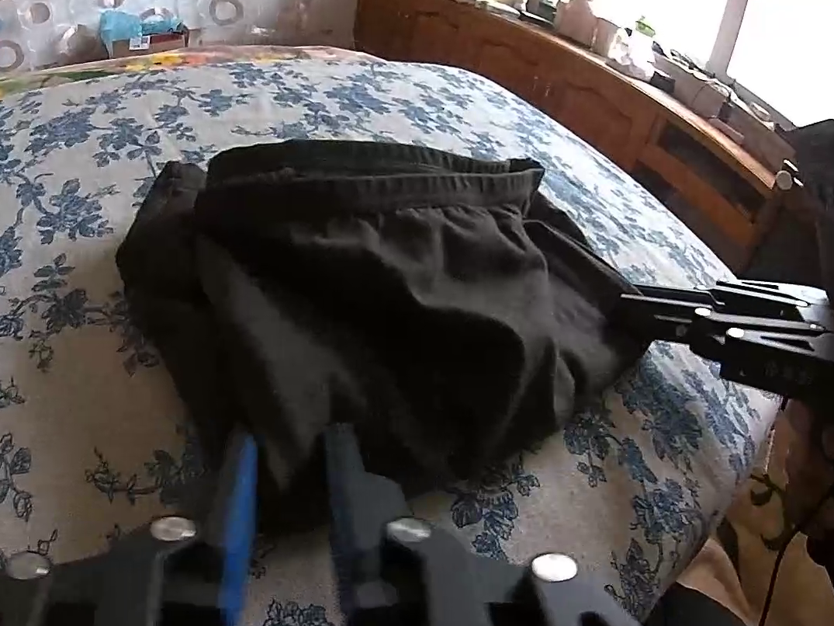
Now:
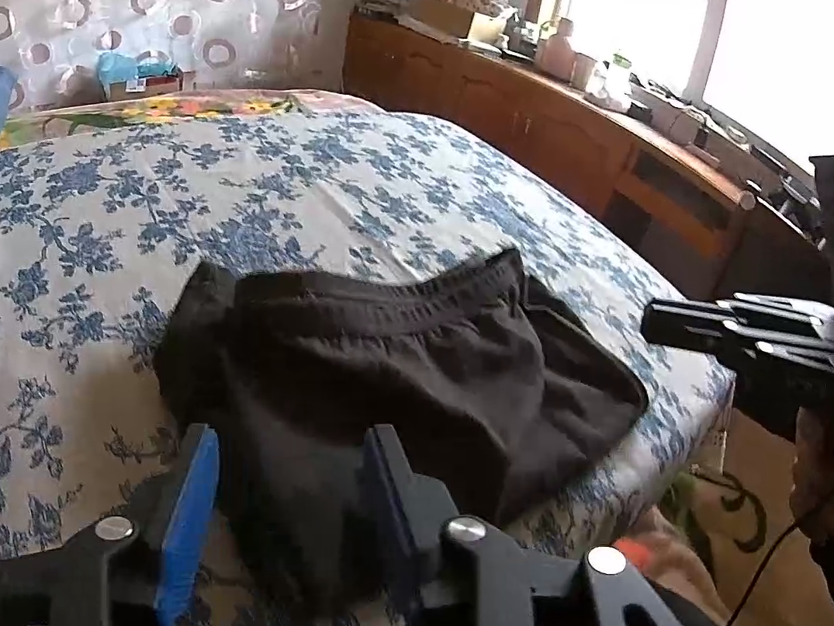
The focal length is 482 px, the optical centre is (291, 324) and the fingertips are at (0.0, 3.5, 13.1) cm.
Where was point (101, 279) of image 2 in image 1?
[85, 247]
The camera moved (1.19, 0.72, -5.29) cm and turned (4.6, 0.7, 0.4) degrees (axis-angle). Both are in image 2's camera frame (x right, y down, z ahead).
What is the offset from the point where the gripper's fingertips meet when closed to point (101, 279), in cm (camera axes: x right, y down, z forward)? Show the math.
Same point in image 1: (85, 247)
Lens distortion: small
Corrected for the turn = (85, 247) rotated by (-4.6, -0.7, -0.4) degrees = (80, 287)
Disparity in x = 80 - 101 = -21 px
Pixels from centre = 80 - 291 = -211 px
Depth = (focal length · move right - pixels from centre · move ahead) / disparity = (482 · 1.19 - (-211) · (-5.29)) / (-21) = (573.58 - 1116.19) / (-21) = -542.61 / (-21) = 25.8 cm
Right of the camera ≈ -10.8 cm
Down from the camera ≈ -2.6 cm
Offset = (right, down, depth) - fingertips = (-10.8, -2.6, 25.8) - (0.0, 3.5, 13.1) = (-10.8, -6.1, 12.7) cm
Is that point where the fingertips would close? no
